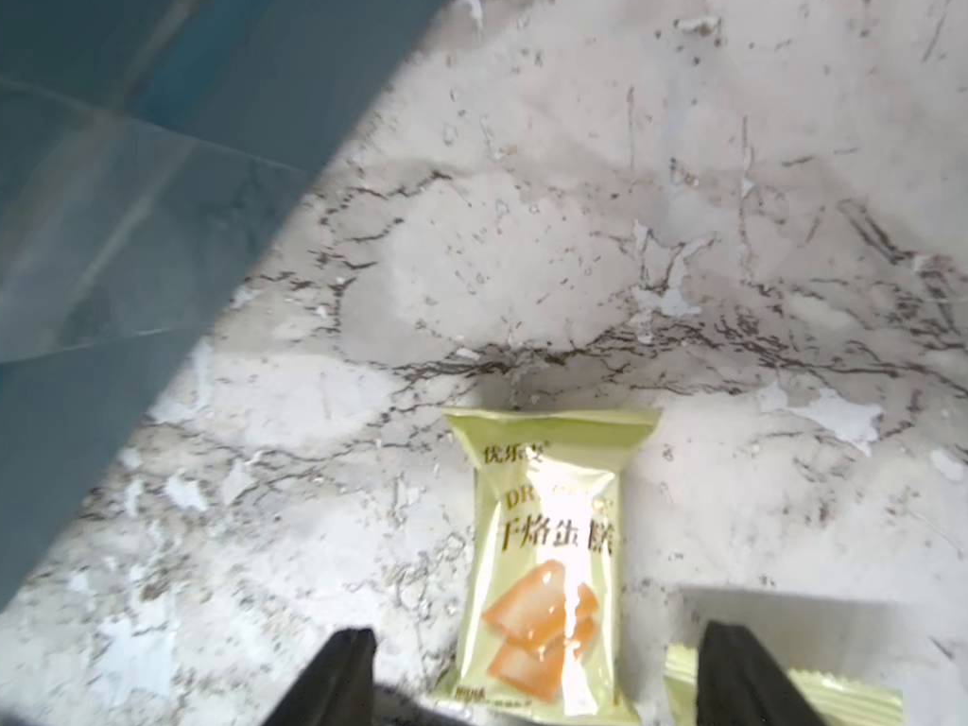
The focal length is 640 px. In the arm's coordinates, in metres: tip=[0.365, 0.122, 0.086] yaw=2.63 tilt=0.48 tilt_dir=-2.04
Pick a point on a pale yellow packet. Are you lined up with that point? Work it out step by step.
Pale yellow packet: pixel (539, 634)
Where the gripper would land: (531, 536)
Offset right in the image ≈ 0.002 m
Offset up in the image ≈ -0.023 m
Image right, in the arm's axes = (cos(yaw), sin(yaw)) = (cos(2.63), sin(2.63)) = (-0.872, 0.490)
Image up, in the arm's axes = (-sin(yaw), cos(yaw)) = (-0.490, -0.872)
Move = offset right × image right + offset up × image up = 0.002 × (-0.872, 0.490) + (-0.023) × (-0.490, -0.872) = (0.010, 0.021) m
Goal = tip + move = (0.365, 0.122) + (0.010, 0.021) = (0.375, 0.143) m
Distance to move = √(0.010² + 0.021²) = 0.023 m
Lined up (within 0.02 m)? 0.023 ≥ 0.02, so no
